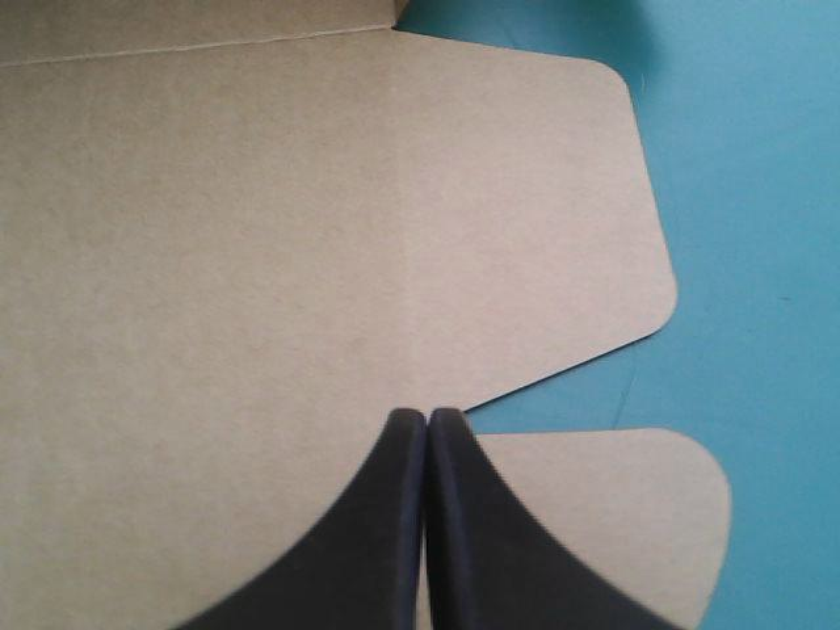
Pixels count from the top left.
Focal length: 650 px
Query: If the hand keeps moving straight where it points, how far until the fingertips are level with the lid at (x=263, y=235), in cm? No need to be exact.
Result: About 13 centimeters
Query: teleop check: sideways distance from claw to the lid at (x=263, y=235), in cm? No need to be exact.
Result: 6 centimeters left
